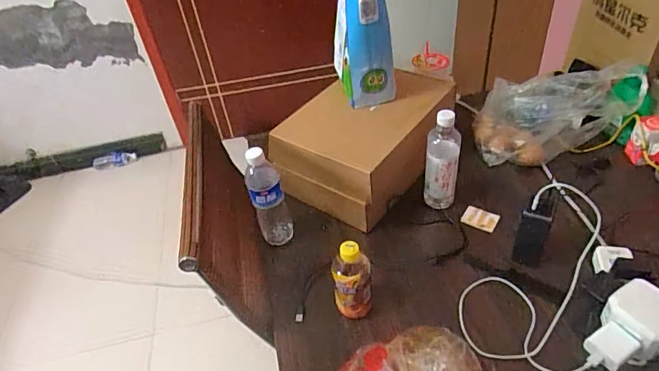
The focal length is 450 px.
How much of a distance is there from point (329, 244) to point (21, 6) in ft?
6.340

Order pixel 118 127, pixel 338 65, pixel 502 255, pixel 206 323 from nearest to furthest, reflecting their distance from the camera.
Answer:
pixel 502 255, pixel 338 65, pixel 206 323, pixel 118 127

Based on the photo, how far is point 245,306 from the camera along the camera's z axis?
2.759ft

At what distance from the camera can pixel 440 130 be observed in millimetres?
850

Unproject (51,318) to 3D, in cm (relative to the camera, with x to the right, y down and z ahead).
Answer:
(-110.4, 52.8, 177.5)

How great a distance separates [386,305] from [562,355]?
0.930 ft

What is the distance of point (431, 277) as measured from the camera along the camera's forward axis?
831mm

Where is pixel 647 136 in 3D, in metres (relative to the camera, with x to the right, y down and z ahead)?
(0.687, -0.105, 0.967)

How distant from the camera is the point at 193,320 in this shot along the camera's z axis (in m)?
1.747

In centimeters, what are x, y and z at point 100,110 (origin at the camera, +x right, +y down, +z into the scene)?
(-122.0, -39.6, 237.9)

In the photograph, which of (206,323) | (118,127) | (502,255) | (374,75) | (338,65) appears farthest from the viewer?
(118,127)

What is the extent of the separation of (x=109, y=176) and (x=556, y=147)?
91.04 inches

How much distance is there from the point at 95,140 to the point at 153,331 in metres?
1.258

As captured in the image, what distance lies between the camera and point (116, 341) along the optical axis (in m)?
1.709

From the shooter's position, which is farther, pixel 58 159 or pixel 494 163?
pixel 58 159

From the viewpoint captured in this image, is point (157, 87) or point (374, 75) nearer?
point (374, 75)

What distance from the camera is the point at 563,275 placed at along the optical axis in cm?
77.0

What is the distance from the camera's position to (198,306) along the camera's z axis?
176.7 centimetres

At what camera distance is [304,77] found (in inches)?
96.40

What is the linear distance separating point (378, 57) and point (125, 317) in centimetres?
148.6

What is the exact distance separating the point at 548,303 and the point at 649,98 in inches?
24.07

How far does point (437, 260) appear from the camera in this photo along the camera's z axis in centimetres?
85.6
